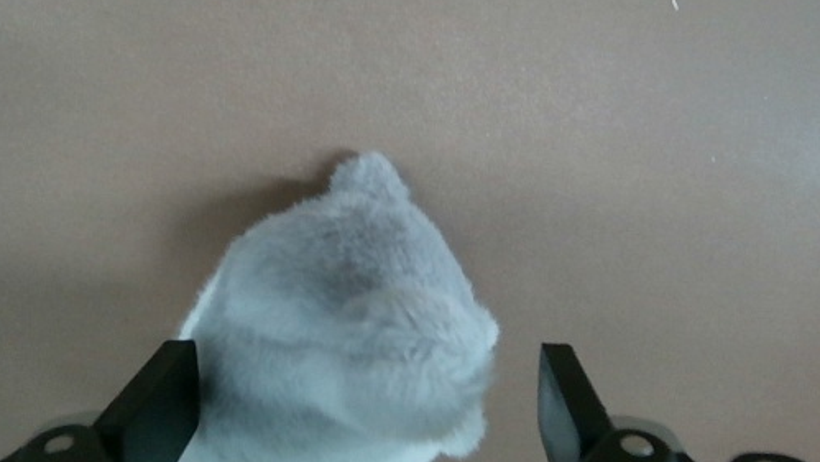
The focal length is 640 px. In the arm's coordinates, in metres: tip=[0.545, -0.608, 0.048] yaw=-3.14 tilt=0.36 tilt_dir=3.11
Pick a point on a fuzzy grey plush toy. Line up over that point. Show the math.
Fuzzy grey plush toy: at (342, 332)
Where the gripper would land: (367, 384)
Offset right in the image ~ -0.012 m
Offset up in the image ~ 0.024 m
Image right, in the arm's axes = (cos(yaw), sin(yaw)) = (cos(-3.14), sin(-3.14)) = (-1.000, -0.002)
Image up, in the arm's axes = (-sin(yaw), cos(yaw)) = (0.002, -1.000)
Move = offset right * image right + offset up * image up = -0.012 * (-1.000, -0.002) + 0.024 * (0.002, -1.000) = (0.012, -0.024) m
Target = tip + move = (0.545, -0.608) + (0.012, -0.024) = (0.557, -0.632) m
Distance to move = sqrt(0.012**2 + (-0.024)**2) = 0.027 m
Lined up to begin with (within 0.02 m)? 0.027 >= 0.02, so no
